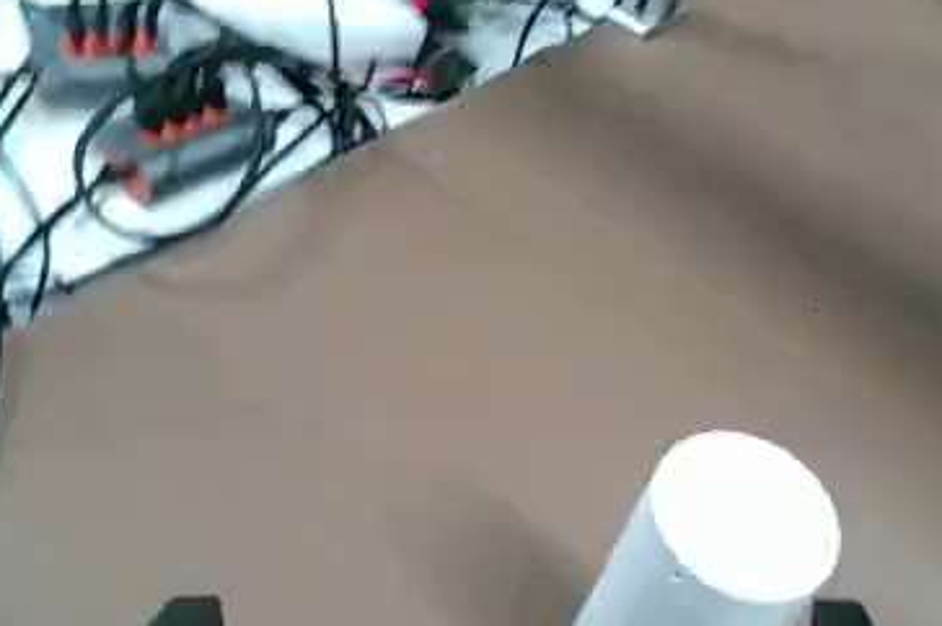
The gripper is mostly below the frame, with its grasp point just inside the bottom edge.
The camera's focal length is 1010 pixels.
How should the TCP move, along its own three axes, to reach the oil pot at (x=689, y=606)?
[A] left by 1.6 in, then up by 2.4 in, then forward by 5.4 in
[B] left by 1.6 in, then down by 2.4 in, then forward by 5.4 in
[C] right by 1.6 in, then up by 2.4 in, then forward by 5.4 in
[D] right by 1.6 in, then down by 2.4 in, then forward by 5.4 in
[D]
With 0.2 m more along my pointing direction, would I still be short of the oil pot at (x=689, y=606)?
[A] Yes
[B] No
[B]
